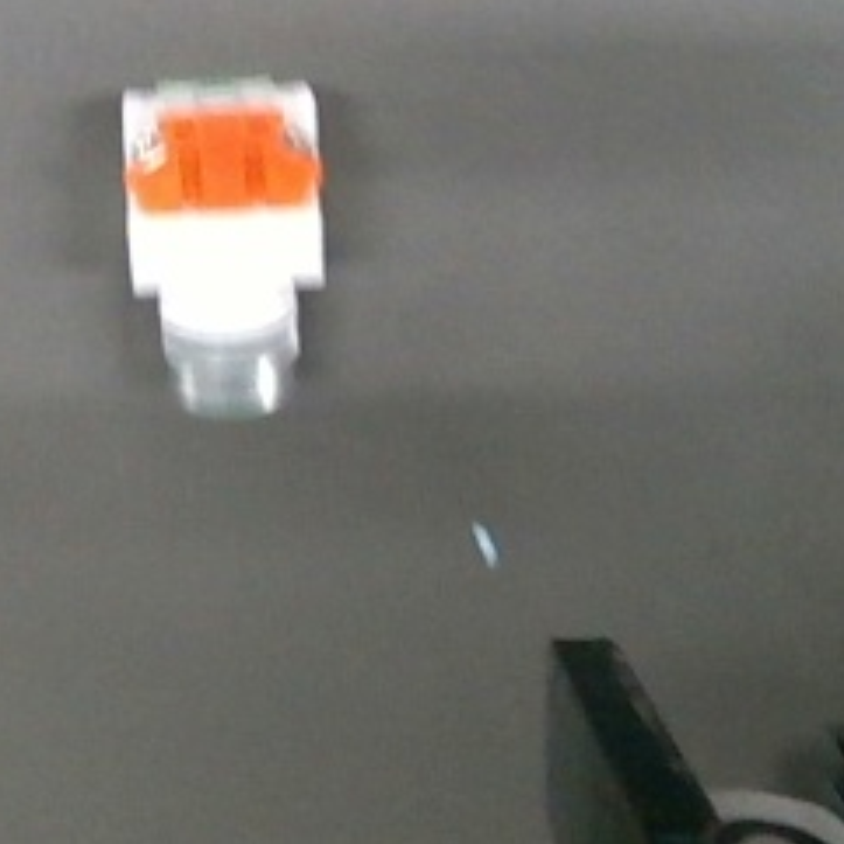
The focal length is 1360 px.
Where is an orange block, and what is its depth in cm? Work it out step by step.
Location: (229, 162)
Edges: (141, 163), (312, 155)
Size in the image = √((312 - 141)² + (163 - 155)²) = 171 px
True size ≈ 3.2 cm
Depth = focal length × true size / size in the image = 1360 × 3.2 / 171 = 25.5 cm
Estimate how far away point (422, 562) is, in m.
0.309
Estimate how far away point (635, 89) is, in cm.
27.8
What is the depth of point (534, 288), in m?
0.290
